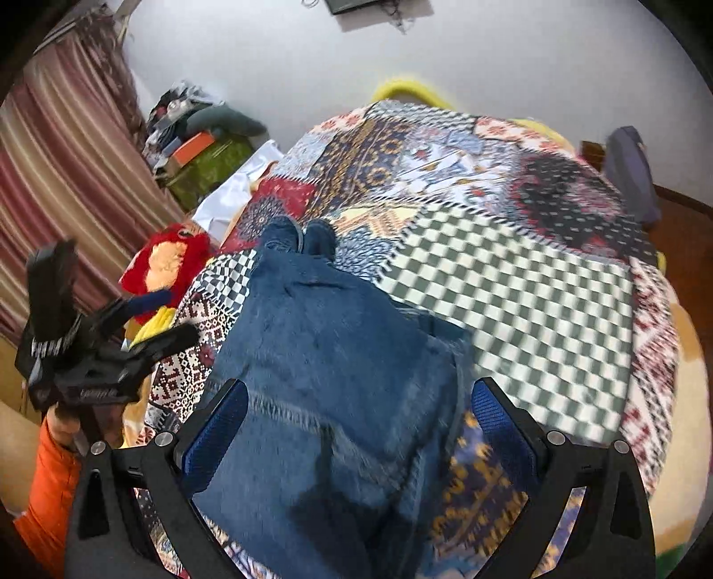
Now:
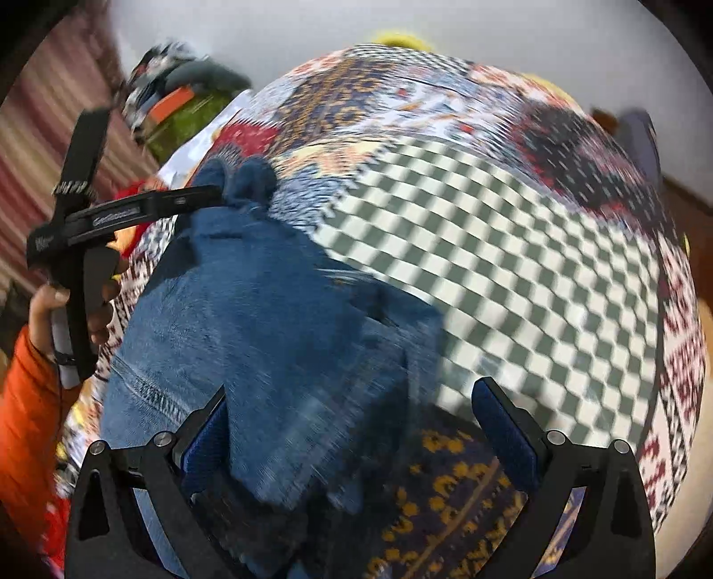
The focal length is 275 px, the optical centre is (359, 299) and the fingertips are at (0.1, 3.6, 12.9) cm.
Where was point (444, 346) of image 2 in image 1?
[474, 355]
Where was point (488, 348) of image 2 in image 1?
[503, 355]
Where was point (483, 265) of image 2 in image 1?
[496, 299]
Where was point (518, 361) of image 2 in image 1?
[523, 362]
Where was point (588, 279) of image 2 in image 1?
[571, 301]
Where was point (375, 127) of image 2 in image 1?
[408, 193]
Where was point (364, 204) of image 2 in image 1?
[411, 261]
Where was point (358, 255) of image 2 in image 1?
[412, 298]
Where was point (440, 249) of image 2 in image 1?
[466, 290]
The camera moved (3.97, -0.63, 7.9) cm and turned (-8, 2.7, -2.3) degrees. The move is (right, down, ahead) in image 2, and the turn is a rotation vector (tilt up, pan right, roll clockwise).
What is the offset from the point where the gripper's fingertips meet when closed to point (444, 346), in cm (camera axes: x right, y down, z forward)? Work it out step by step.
In image 1: (474, 355)
Lens distortion: too large to triangulate
Estimated depth ≈ 15.3 cm
Right of the camera ≈ 4.9 cm
Down from the camera ≈ 2.7 cm
From the fingertips = (right, down, depth) - fingertips = (4.9, 2.7, 15.3) - (0.1, 3.6, 12.9) = (4.8, -0.9, 2.4) cm
Between the fingers? no
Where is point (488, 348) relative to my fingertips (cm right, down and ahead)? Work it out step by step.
In image 1: (503, 355)
Lens distortion: too large to triangulate
Estimated depth ≈ 14.9 cm
Right of the camera ≈ 7.7 cm
Down from the camera ≈ 2.9 cm
From the fingertips = (right, down, depth) - fingertips = (7.7, 2.9, 14.9) - (0.1, 3.6, 12.9) = (7.6, -0.7, 2.0) cm
Between the fingers? no
